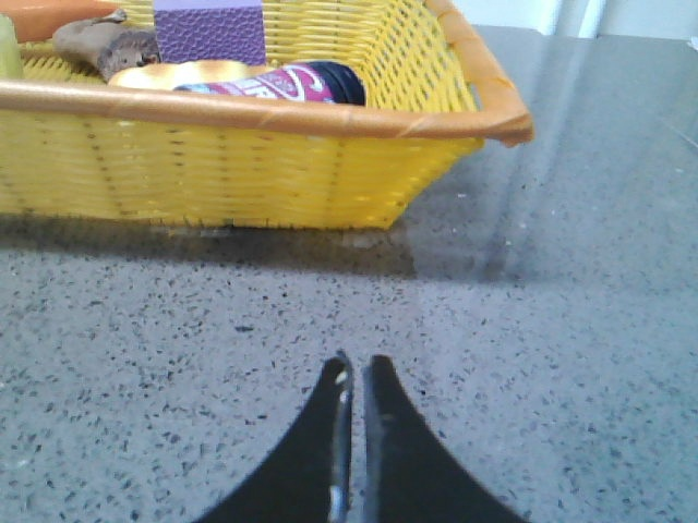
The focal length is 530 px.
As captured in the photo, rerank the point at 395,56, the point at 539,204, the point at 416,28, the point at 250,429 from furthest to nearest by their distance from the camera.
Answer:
1. the point at 395,56
2. the point at 416,28
3. the point at 539,204
4. the point at 250,429

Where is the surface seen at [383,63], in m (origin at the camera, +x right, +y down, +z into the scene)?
(0.020, -0.126, 0.361)

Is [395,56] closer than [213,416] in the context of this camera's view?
No

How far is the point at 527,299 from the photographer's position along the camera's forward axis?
216 millimetres

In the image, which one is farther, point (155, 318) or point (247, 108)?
point (155, 318)

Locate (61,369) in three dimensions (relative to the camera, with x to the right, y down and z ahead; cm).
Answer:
(-9.1, 3.7, 16.8)

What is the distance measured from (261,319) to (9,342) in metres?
0.08

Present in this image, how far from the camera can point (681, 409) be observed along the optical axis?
177 millimetres

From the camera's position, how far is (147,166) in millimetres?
188

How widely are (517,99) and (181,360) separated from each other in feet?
0.45

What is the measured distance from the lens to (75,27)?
1.135 feet

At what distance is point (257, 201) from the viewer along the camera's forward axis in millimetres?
206

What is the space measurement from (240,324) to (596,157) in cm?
25.4

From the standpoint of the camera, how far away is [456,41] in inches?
9.21

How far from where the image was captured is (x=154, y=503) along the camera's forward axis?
0.451 ft

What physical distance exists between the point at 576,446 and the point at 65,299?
0.18 meters

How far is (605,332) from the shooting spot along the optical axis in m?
0.20

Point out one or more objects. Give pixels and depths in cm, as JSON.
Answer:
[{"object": "yellow basket", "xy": [252, 163], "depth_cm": 18.5}, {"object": "purple block", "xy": [209, 27], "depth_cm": 29.6}, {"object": "red-labelled can", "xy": [278, 81], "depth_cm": 23.2}]
